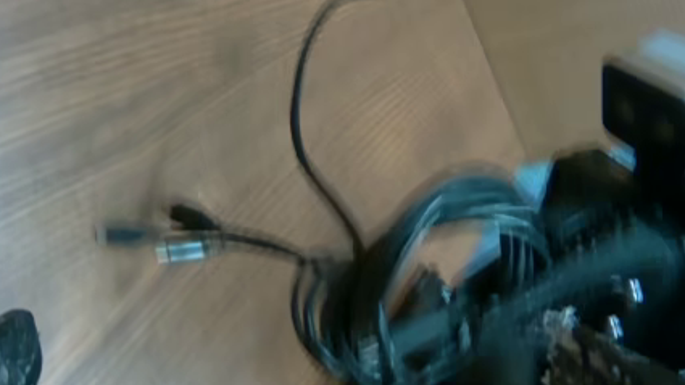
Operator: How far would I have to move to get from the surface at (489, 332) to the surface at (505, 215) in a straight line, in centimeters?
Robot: 4.5
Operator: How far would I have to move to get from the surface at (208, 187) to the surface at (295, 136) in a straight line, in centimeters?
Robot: 11.6
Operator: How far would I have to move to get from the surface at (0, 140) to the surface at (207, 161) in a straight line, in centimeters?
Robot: 14.9
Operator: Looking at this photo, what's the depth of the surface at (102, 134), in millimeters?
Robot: 346
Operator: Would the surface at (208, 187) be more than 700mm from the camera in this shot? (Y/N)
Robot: N
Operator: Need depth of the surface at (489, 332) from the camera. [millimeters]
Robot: 206
